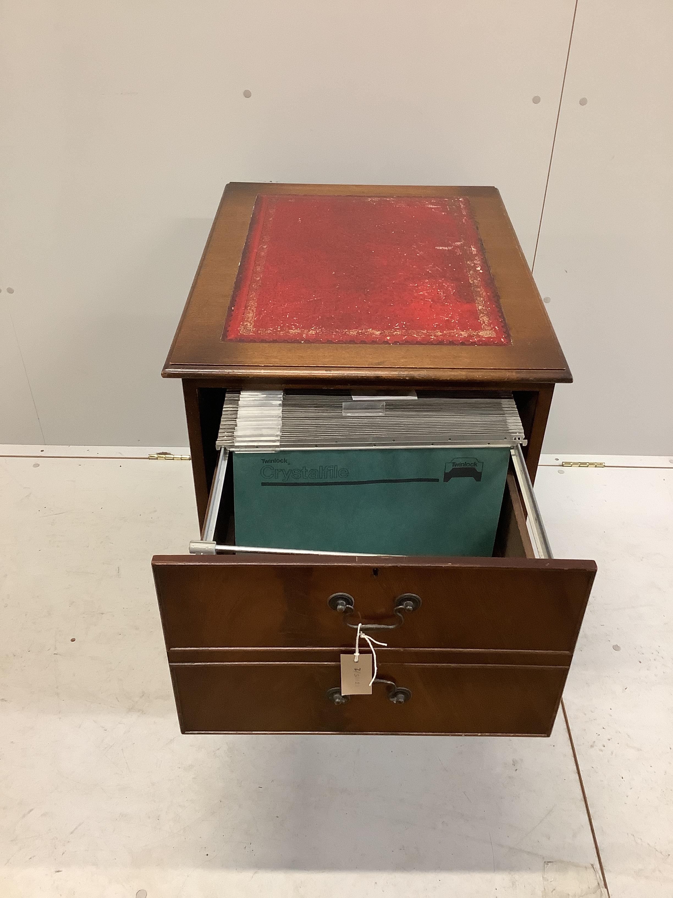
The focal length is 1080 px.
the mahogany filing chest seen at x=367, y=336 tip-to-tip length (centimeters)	68.7
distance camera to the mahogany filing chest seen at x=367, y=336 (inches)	55.6
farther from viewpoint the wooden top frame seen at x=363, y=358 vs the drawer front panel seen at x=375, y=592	wooden top frame
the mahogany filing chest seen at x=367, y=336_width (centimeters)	43.2
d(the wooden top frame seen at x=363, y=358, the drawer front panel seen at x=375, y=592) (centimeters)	33.2
